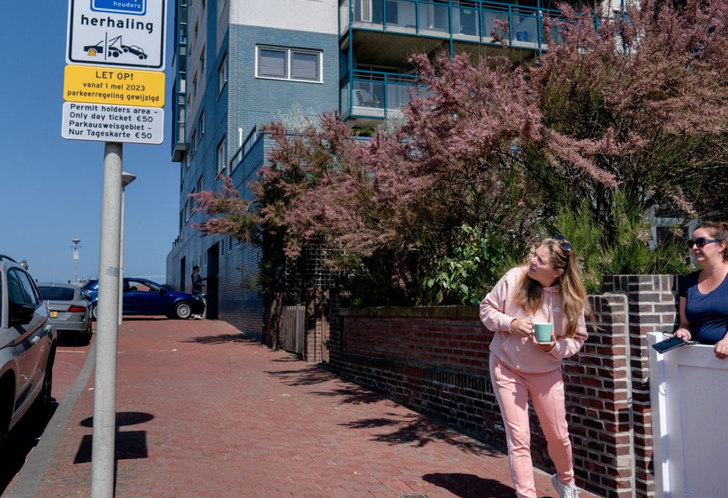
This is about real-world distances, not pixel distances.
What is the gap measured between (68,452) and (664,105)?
6.13 metres

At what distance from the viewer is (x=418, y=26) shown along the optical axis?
22.2m

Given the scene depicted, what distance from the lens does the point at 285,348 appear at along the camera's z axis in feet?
50.0

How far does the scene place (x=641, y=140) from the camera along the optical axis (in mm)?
6577

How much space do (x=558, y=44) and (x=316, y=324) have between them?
7.77m

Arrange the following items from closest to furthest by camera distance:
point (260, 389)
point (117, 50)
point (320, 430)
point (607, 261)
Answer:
point (117, 50) < point (607, 261) < point (320, 430) < point (260, 389)

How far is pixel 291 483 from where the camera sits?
17.8 feet

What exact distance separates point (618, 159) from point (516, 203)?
1149 mm

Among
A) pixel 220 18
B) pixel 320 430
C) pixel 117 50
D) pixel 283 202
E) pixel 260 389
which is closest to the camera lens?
pixel 117 50

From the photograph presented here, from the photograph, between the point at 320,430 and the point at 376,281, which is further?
the point at 376,281

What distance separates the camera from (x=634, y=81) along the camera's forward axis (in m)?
6.70

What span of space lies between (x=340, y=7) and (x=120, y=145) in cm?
1922

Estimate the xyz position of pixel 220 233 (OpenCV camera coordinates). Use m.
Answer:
(-3.17, -0.35, 15.74)

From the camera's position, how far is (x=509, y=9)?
22.5m

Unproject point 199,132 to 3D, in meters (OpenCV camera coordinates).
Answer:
(-7.52, -5.31, 32.41)

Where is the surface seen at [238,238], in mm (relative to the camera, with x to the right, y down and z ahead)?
(-2802, -235, 15888)

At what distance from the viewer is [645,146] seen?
6841 mm

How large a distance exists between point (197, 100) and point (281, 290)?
19760 mm

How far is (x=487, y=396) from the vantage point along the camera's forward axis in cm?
683

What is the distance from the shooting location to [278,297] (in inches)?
621

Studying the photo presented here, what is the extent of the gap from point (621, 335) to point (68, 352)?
44.0 feet

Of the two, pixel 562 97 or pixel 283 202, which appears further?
pixel 283 202

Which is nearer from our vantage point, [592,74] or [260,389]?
[592,74]
